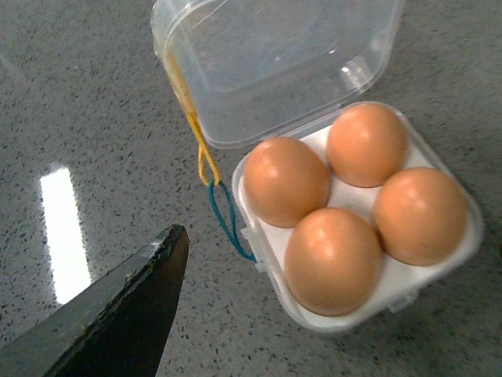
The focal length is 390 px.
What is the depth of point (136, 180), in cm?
24.4
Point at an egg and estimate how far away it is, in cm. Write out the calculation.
Pixel: (334, 253)
Edges: (333, 207), (333, 315)
Size in the image = 315 - 207 = 108 px
Real size ≈ 4.3 cm
Depth = focal length · real size / size in the image = 390 · 4.3 / 108 = 15.5 cm
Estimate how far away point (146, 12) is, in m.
0.346
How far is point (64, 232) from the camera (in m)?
0.229
